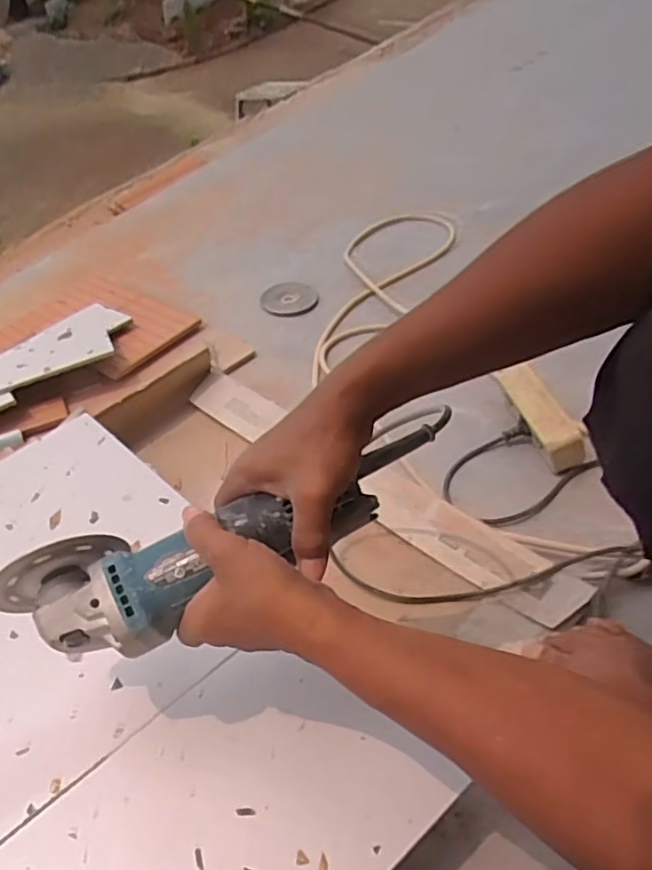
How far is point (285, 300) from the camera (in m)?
1.099
